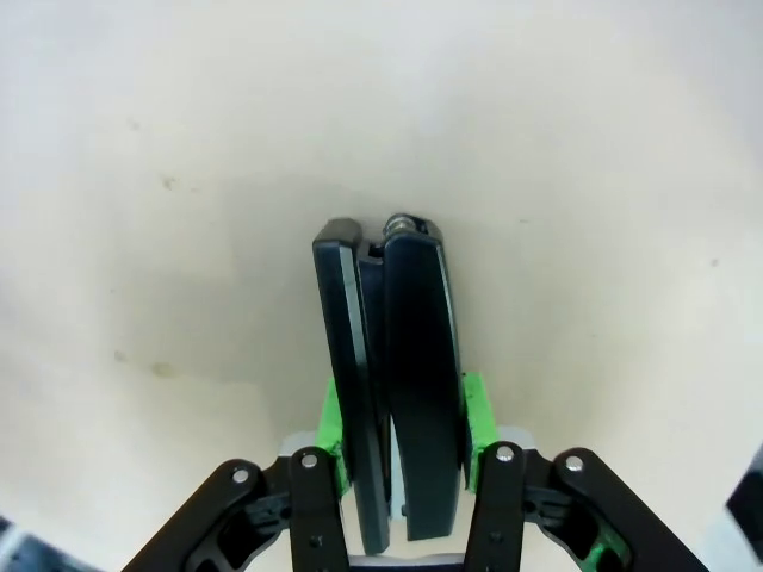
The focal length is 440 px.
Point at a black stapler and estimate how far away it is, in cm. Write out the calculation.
Location: (394, 380)
Opposite edges: (337, 389), (460, 369)
Size in the image = √((460 - 337)² + (389 - 369)²) = 125 px
Physical size ≈ 3.5 cm
Depth = focal length · physical size / size in the image = 440 · 3.5 / 125 = 12.3 cm
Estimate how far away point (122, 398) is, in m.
0.18
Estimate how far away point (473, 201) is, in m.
0.14
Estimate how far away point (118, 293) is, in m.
0.16
